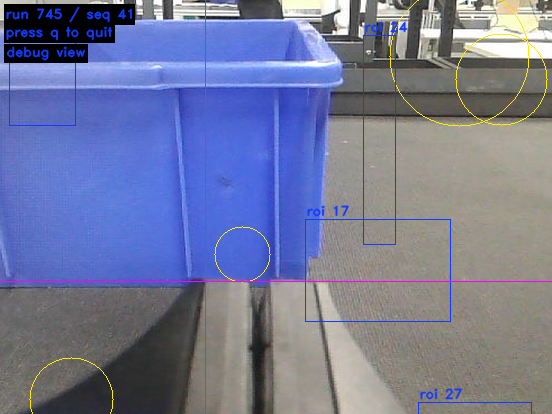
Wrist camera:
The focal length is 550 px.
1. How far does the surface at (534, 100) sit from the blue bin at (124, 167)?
0.826 metres
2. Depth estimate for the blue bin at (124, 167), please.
0.381 metres
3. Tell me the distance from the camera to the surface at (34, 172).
0.374 metres
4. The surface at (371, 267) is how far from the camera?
0.460 metres
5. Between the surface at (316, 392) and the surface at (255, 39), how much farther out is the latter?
0.691 metres
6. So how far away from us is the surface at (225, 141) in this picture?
0.377 metres
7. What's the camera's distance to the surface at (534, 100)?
0.981 metres
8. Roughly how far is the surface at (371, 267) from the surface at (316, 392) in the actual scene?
0.386 metres
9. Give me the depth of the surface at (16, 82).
0.337 metres
